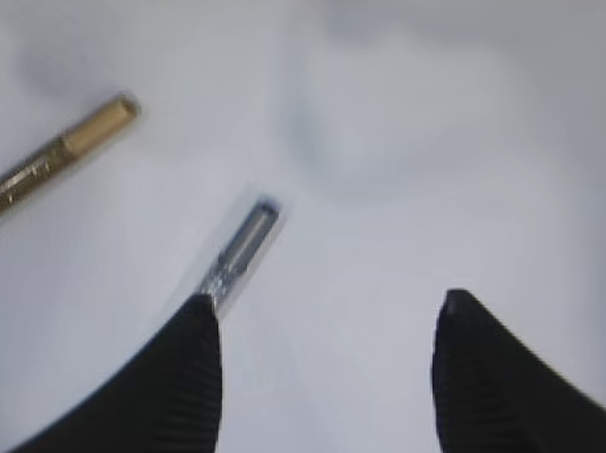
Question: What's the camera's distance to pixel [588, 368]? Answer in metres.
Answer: About 0.278 metres

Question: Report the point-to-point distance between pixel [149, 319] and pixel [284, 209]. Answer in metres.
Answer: About 0.085 metres

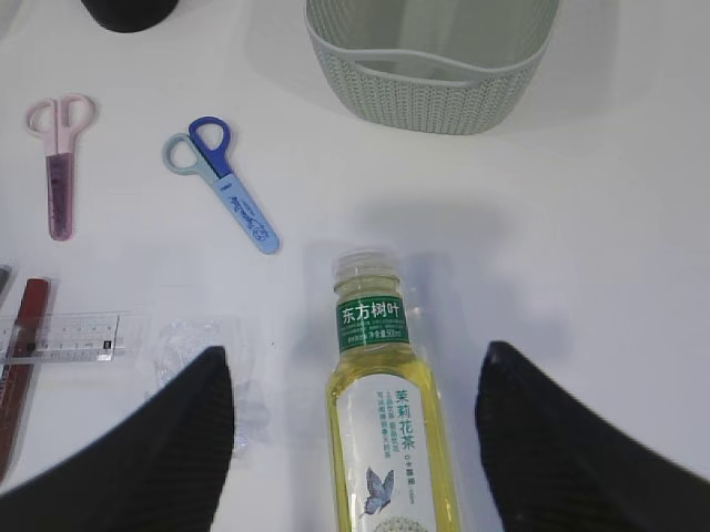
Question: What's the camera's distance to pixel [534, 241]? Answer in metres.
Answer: About 0.363 metres

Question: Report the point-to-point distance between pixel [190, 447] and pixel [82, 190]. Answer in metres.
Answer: About 0.368 metres

